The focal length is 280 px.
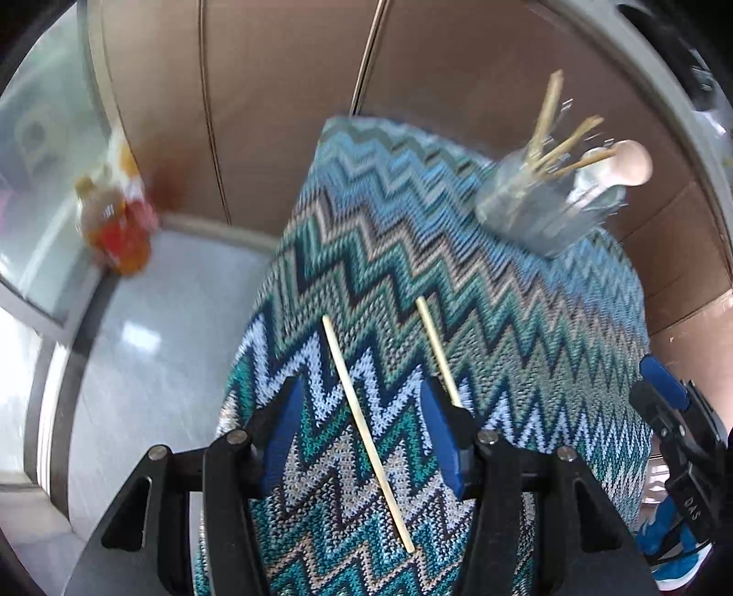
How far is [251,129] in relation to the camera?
38.0 cm

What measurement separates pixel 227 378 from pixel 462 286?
576mm

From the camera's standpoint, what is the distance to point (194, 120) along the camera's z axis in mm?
356

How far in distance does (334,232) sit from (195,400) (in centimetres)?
57.6

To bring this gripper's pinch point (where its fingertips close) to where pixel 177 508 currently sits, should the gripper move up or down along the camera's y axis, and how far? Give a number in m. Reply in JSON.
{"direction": "down", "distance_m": 0.022}

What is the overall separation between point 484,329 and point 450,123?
11.52 inches

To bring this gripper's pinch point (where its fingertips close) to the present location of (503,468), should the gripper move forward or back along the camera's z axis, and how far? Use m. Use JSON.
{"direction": "back", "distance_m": 0.070}

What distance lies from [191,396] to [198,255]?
1.268ft

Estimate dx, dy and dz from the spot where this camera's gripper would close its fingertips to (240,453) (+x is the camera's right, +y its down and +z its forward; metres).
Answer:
(-0.036, 0.008, -0.061)

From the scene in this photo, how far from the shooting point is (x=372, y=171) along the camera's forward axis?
27.2cm

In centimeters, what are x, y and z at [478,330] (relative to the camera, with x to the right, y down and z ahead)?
(10.2, 1.9, 23.3)

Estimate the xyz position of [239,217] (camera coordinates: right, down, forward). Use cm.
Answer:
(-30.0, -22.2, 61.1)

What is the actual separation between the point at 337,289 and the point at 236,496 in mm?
177

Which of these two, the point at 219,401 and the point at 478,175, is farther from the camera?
the point at 219,401

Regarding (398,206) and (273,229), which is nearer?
(398,206)

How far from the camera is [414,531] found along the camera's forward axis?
159mm

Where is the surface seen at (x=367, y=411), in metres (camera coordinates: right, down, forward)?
(0.003, 0.072, 0.189)

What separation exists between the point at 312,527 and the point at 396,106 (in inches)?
18.45

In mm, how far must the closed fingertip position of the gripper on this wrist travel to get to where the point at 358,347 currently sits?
75

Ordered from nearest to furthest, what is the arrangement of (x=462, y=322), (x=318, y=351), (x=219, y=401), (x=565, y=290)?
(x=318, y=351) → (x=462, y=322) → (x=565, y=290) → (x=219, y=401)

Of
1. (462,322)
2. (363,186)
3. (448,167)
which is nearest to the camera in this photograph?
(462,322)

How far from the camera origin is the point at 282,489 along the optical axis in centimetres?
15.5

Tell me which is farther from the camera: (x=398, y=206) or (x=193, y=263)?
(x=193, y=263)

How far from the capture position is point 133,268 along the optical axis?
59.9 cm

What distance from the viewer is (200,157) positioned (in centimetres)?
44.3

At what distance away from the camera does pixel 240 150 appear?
42.4 cm

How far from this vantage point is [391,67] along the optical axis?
0.261 meters
